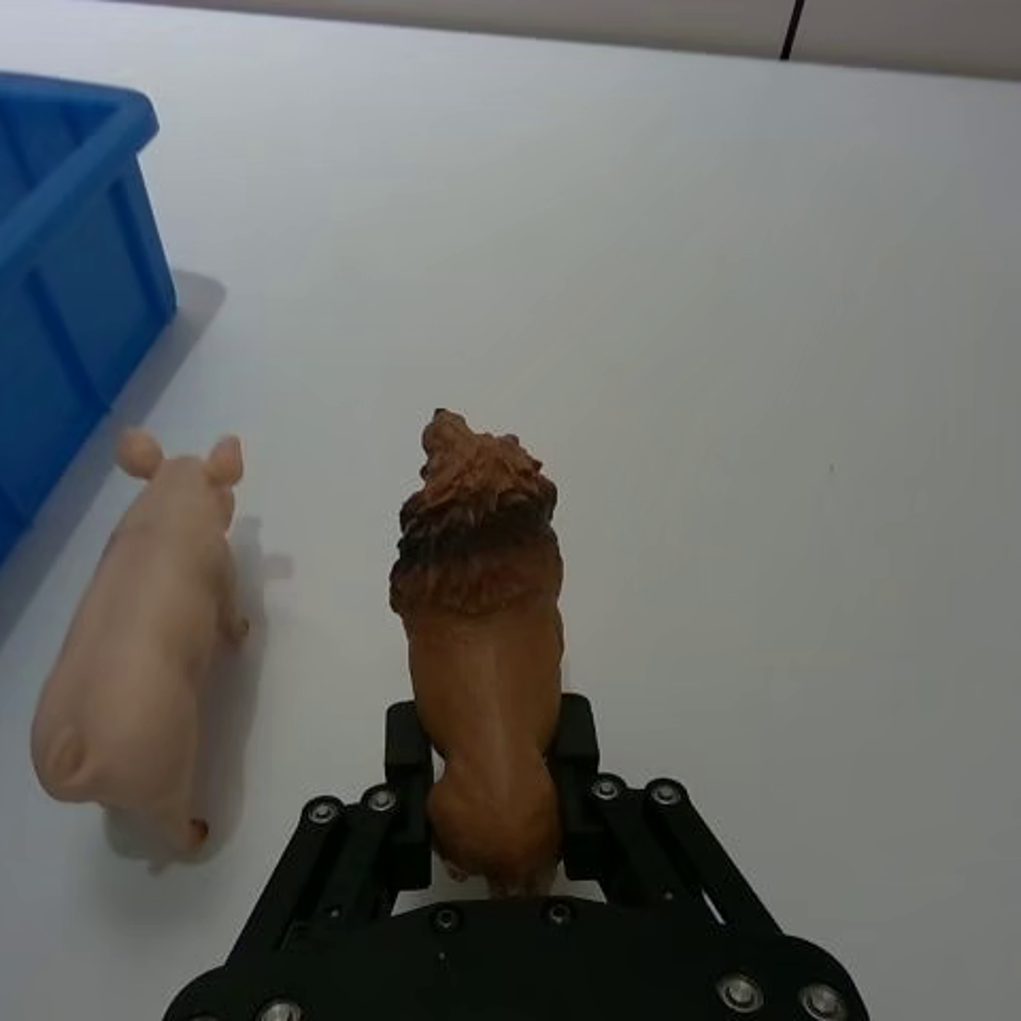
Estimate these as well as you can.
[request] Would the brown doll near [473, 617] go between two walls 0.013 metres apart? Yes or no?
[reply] No
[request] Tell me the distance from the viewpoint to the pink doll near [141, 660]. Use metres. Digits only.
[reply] 0.159
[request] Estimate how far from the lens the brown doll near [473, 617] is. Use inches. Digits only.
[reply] 6.0
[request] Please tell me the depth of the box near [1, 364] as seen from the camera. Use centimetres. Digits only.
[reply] 21.3
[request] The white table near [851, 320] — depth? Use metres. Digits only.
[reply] 0.297
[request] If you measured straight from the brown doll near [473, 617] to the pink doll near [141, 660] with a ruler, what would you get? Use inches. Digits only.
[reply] 2.5
